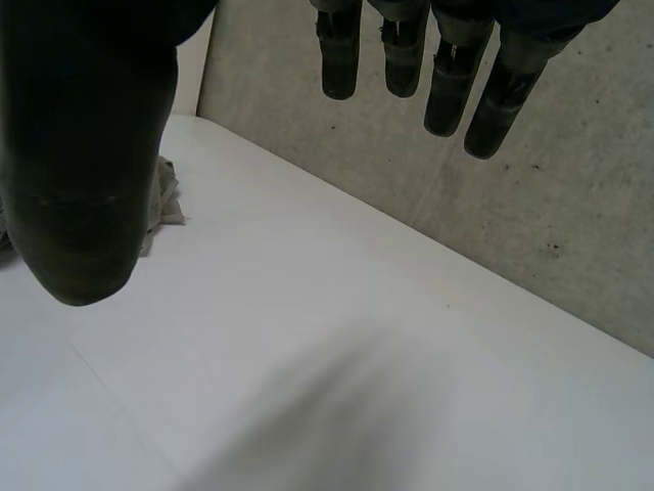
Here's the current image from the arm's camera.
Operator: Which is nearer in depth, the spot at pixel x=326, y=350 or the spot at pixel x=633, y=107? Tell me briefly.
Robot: The spot at pixel x=326, y=350 is in front.
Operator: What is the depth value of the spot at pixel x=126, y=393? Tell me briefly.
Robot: The spot at pixel x=126, y=393 sits about 26.9 centimeters away.
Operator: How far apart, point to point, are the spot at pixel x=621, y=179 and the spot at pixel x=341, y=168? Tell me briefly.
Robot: About 42.6 centimeters, straight-line.
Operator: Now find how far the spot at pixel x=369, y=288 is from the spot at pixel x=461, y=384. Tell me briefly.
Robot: About 14.5 centimeters apart.
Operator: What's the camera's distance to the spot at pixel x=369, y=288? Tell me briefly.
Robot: That's 47.6 centimeters.
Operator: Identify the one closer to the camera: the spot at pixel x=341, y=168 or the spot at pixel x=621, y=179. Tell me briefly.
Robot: The spot at pixel x=621, y=179 is closer to the camera.
